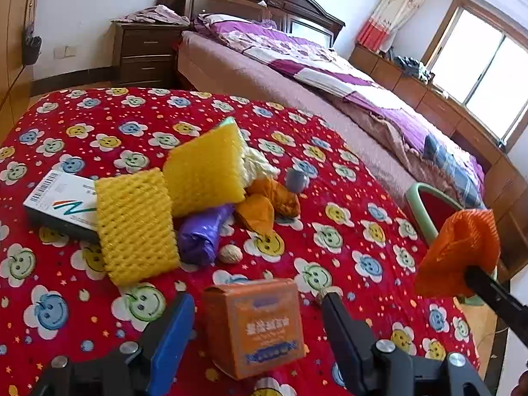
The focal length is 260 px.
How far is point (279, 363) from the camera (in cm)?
12.8
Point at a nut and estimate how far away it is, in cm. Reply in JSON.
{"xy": [231, 254], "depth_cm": 20.0}
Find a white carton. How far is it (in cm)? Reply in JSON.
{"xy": [59, 204], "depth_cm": 15.9}
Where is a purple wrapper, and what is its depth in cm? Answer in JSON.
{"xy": [201, 234], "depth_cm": 17.7}
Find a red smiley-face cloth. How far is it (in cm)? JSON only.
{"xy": [55, 309], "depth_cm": 13.0}
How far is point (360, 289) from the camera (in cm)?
23.0
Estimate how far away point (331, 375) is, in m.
0.167
